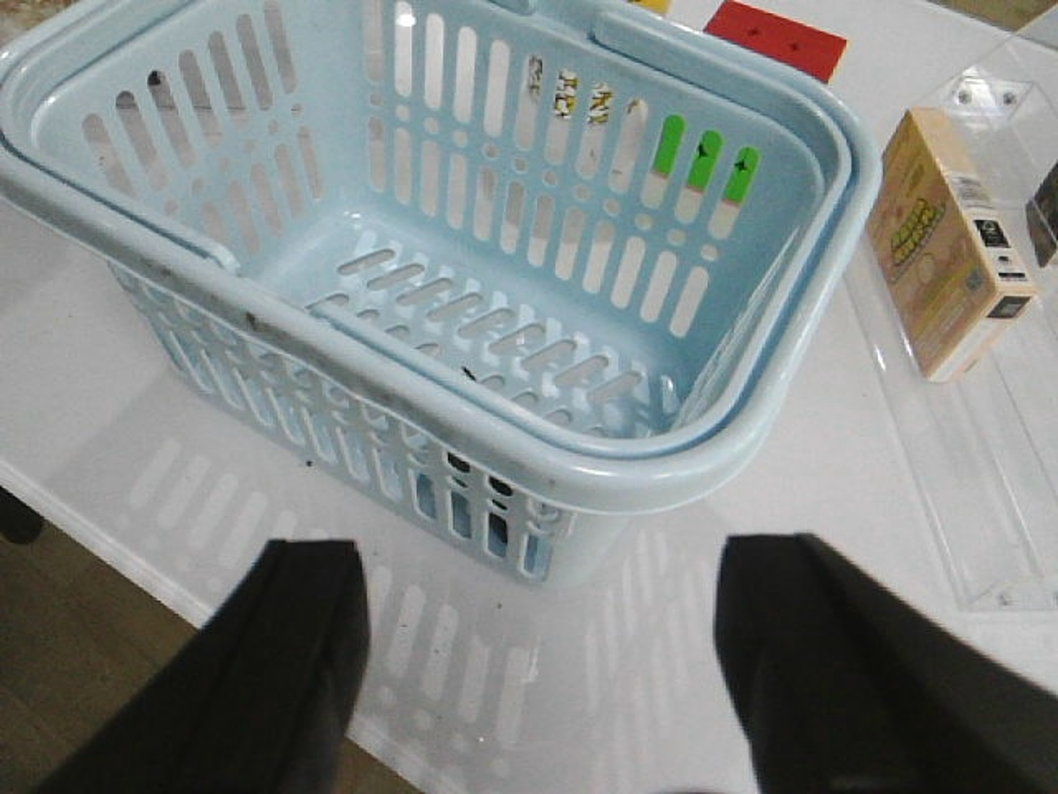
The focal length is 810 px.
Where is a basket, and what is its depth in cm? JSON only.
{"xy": [508, 255], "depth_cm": 49.5}
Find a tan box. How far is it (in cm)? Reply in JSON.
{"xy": [956, 277], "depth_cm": 46.5}
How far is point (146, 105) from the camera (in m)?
0.362
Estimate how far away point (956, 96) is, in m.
0.525
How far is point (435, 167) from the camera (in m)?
0.494
